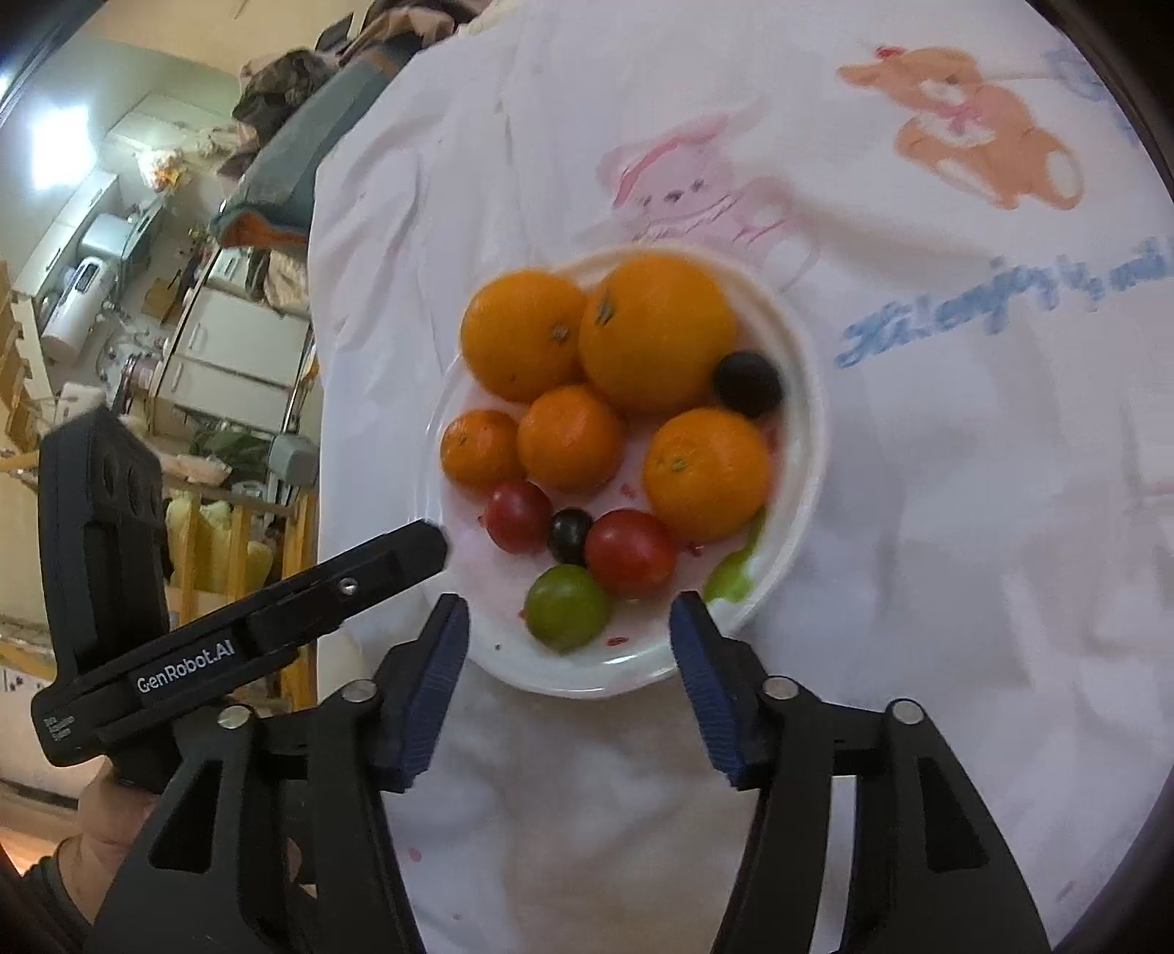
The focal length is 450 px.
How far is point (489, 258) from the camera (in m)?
0.264
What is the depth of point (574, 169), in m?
0.243
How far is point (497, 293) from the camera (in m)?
0.178
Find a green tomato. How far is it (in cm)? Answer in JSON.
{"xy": [566, 607], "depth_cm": 16.0}
